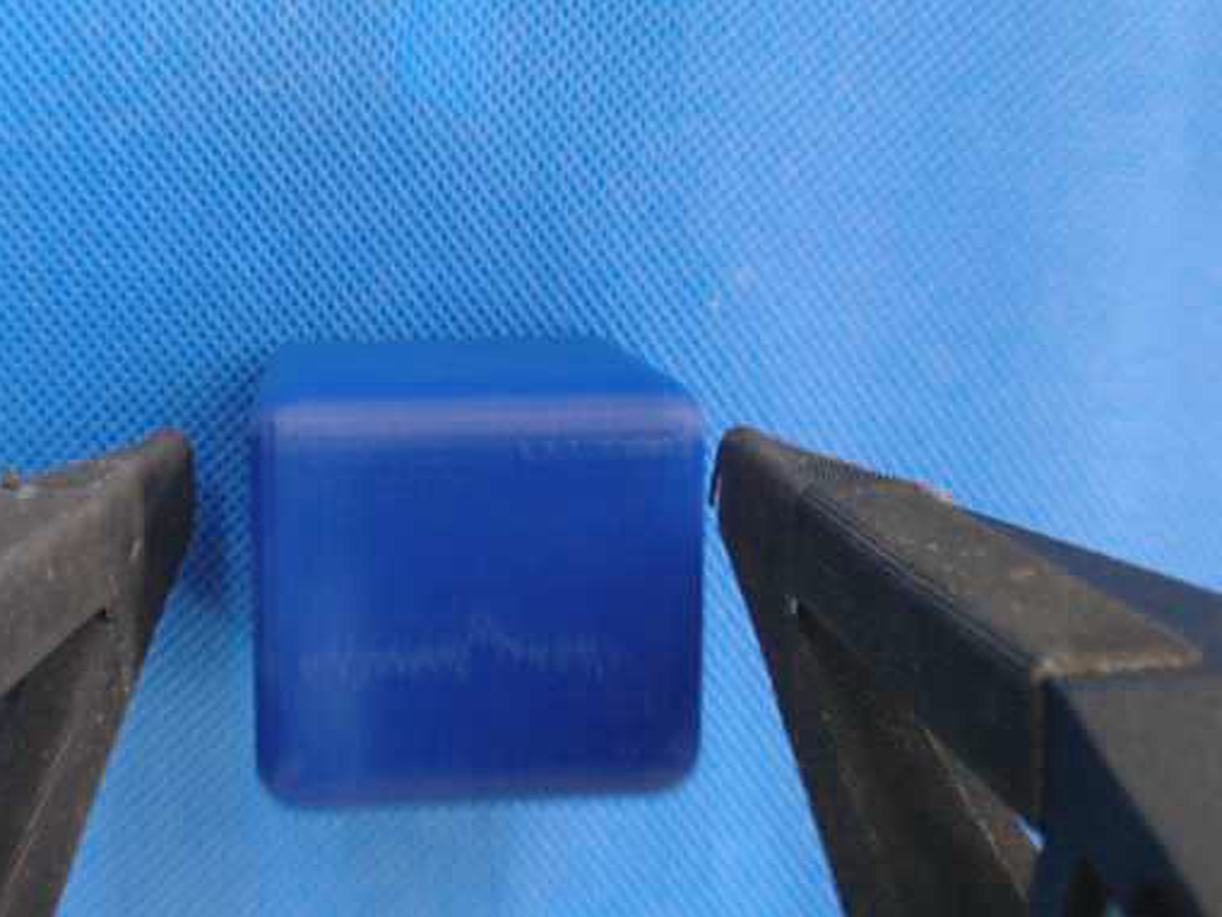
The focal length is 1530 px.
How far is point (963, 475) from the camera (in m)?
0.187
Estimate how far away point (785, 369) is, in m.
0.183
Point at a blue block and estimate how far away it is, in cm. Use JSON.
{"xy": [482, 511], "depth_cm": 13.7}
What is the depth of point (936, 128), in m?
0.180
